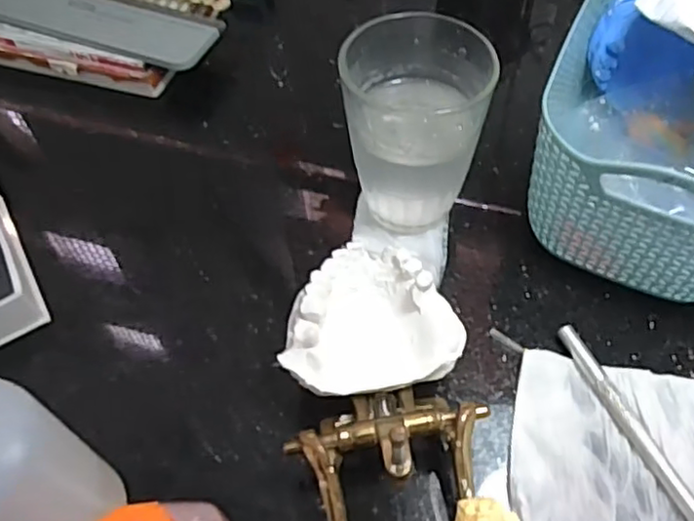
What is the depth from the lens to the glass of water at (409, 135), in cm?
30.9
